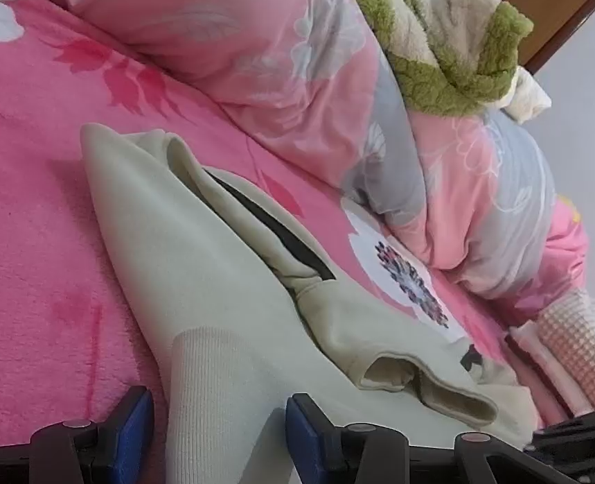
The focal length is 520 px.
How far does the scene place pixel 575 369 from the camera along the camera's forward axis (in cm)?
72.0

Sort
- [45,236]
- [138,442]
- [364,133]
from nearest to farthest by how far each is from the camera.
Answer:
[138,442]
[45,236]
[364,133]

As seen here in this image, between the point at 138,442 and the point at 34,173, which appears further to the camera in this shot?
the point at 34,173

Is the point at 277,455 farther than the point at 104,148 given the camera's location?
No

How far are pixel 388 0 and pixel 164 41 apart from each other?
0.878 ft

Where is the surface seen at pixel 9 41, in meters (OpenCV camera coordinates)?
(-0.181, -0.136, 0.283)

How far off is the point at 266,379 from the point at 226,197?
12.7 cm

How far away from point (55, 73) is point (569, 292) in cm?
83.1

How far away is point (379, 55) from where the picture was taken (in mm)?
542

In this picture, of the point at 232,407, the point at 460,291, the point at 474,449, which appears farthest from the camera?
the point at 460,291

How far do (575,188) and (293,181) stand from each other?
171.3cm

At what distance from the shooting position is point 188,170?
25.9cm

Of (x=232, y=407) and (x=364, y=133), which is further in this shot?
(x=364, y=133)

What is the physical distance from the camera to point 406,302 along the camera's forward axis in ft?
1.761

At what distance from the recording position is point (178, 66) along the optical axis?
17.69 inches

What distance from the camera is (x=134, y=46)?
0.425 metres

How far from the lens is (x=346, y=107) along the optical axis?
0.541 metres

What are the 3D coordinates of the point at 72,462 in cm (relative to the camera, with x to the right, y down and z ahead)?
(-3.8, 3.8, 7.8)

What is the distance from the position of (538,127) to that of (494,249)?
62.37 inches

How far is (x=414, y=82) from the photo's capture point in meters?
0.571

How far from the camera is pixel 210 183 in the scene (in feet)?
0.858

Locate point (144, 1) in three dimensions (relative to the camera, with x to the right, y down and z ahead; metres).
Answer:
(-0.121, -0.204, 0.391)

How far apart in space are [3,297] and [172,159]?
13.3 cm
